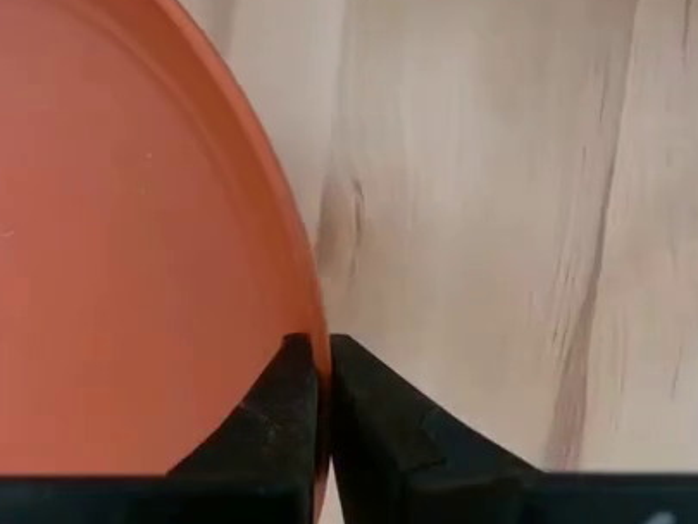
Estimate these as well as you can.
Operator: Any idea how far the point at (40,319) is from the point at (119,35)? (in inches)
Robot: 2.7 inches
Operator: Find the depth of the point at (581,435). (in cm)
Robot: 19.3 centimeters
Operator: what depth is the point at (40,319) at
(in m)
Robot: 0.125 meters
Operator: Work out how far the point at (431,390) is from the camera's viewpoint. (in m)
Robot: 0.198 meters
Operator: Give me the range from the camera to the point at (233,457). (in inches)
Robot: 2.4 inches
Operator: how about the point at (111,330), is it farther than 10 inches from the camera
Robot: no
